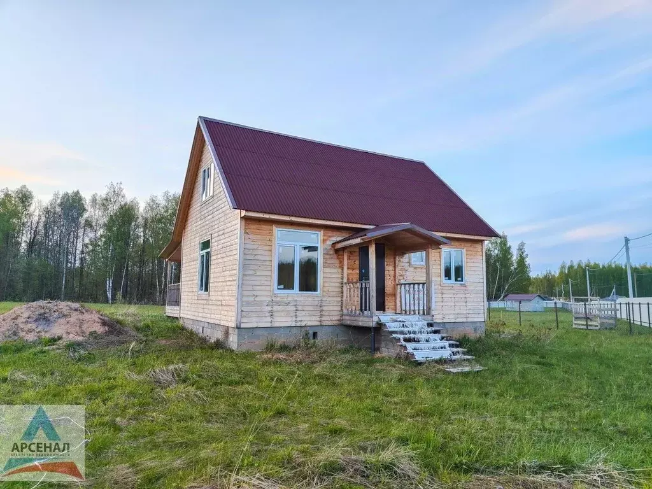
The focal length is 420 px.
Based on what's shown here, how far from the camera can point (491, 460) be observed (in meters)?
4.08

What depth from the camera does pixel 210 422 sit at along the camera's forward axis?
5254mm

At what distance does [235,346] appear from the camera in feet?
35.1

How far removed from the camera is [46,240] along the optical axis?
148ft

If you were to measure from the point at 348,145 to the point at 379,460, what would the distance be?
1433 centimetres

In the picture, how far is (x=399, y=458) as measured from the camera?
3.91m

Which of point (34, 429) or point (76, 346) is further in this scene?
point (76, 346)

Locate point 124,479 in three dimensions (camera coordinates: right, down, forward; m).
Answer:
(-1.73, 2.01, 3.60)

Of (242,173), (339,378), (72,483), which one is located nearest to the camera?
(72,483)

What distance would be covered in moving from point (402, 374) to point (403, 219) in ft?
20.4

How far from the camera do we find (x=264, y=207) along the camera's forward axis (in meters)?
10.9

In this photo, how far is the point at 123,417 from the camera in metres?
5.36

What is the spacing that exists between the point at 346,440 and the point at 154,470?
73.5 inches

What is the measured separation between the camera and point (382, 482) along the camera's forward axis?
3582mm

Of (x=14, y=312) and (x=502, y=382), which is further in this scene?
(x=14, y=312)

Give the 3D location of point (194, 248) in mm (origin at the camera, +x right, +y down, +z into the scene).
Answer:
(-4784, 151, 15297)

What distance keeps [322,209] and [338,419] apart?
7392 millimetres

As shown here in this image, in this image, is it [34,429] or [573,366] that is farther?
[573,366]

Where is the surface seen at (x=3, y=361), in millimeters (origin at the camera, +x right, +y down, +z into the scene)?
(-6814, 2469, 8883)

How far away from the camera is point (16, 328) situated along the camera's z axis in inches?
467

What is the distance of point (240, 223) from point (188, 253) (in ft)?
20.1

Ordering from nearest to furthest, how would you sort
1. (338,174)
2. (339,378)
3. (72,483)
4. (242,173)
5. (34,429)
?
(72,483), (34,429), (339,378), (242,173), (338,174)

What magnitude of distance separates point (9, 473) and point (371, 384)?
5102mm
